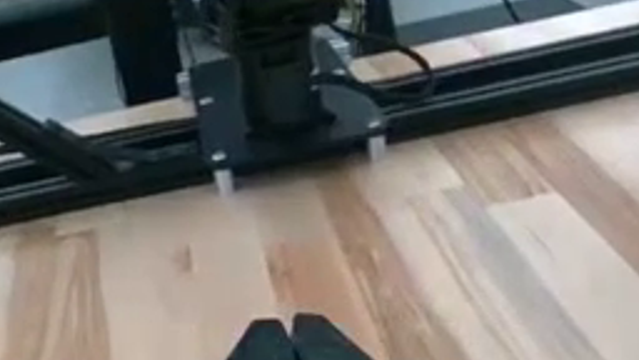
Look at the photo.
From the viewpoint of this photo, point <118, 78> is 934mm away.
Point <113, 183> appears at a camera distance of 553mm.
Point <482, 151> sits 552mm from the camera.
Relative to the camera, point <492, 23> sits at a depth of 3175mm.
The estimated depth of point <475, 106> from the camera is 588mm.
The estimated depth of point <240, 126> from the camera is 582mm.
Point <487, 266> is at a depth of 439mm.
Point <492, 23> lies at a distance from point <475, 106> of about 2693mm.
